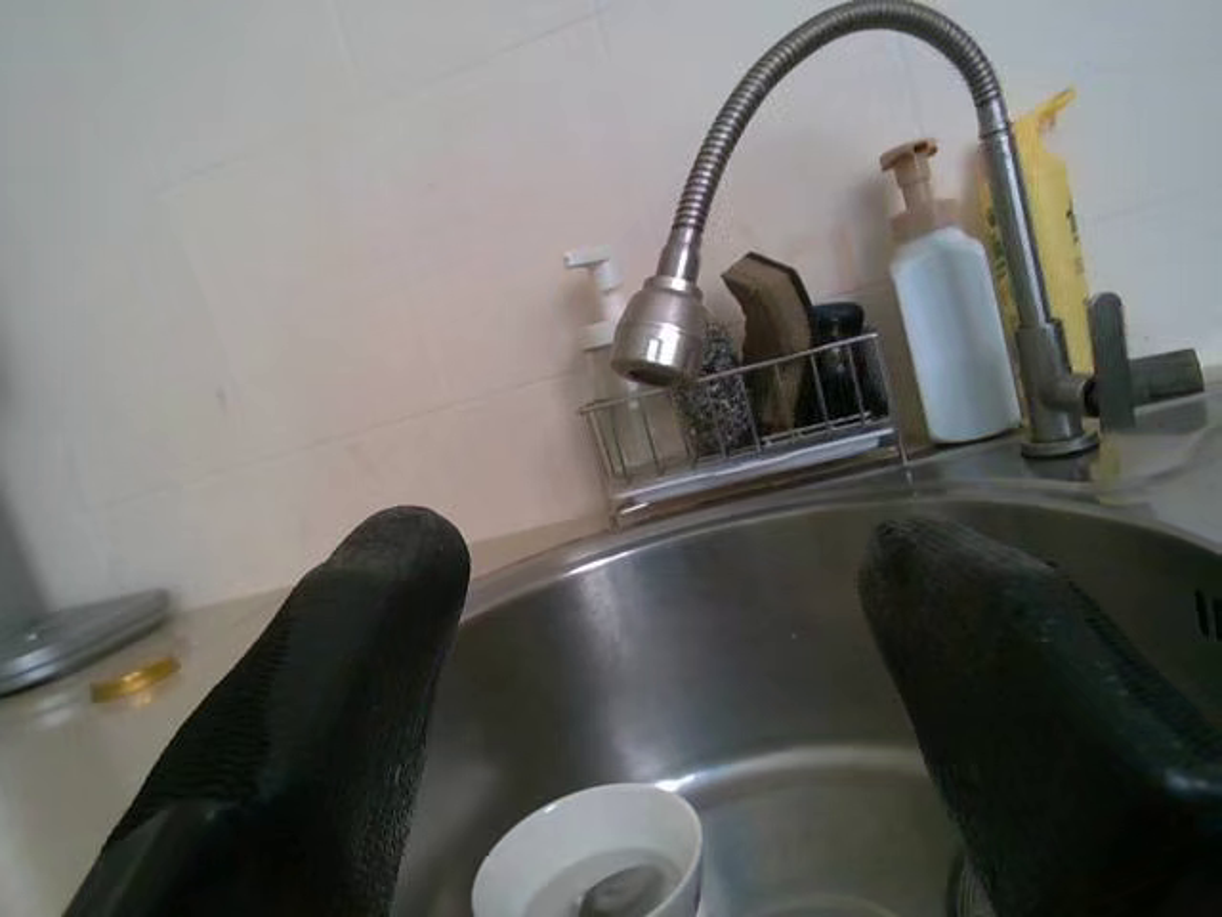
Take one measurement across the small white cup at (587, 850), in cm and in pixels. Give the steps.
True size ≈ 11.6 cm
Endpoints: (491, 850), (703, 850)
Size in pixels = 703 - 491 = 212 px
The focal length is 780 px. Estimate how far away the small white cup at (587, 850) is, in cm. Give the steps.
Depth = focal length × true size / size in pixels = 780 × 11.6 / 212 = 42.7 cm
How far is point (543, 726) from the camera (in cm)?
46.7
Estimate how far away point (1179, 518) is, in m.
0.32
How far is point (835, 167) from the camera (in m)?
0.53
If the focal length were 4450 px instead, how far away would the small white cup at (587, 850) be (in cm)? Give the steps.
Depth = focal length × true size / size in pixels = 4450 × 11.6 / 212 = 243.5 cm
